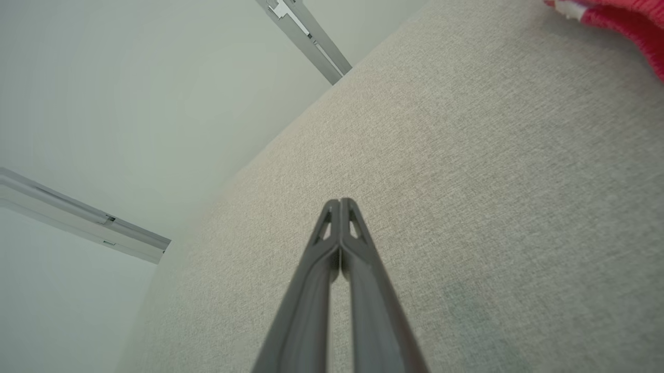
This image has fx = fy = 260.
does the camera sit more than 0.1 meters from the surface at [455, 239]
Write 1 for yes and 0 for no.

1

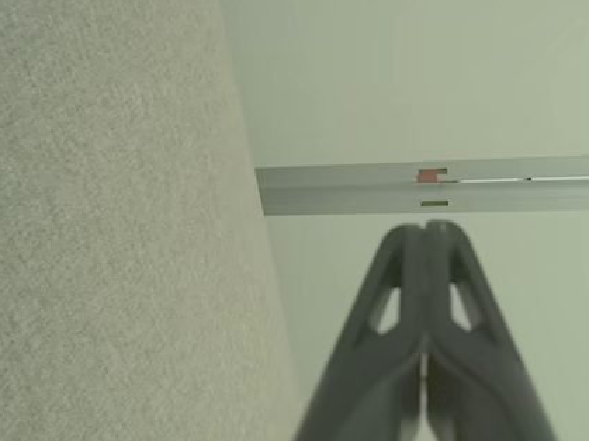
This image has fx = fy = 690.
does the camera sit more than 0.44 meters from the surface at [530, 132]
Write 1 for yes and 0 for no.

1

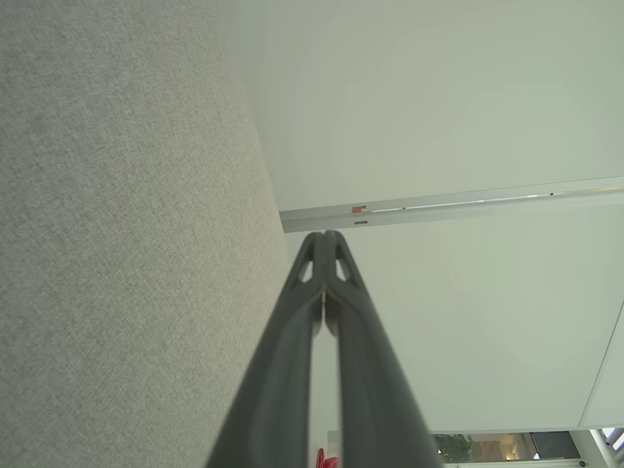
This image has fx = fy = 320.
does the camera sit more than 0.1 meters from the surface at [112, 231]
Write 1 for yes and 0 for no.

1

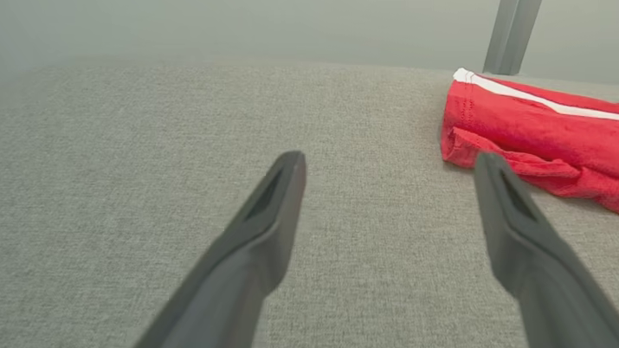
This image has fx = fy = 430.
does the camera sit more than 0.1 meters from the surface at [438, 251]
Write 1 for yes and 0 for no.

1

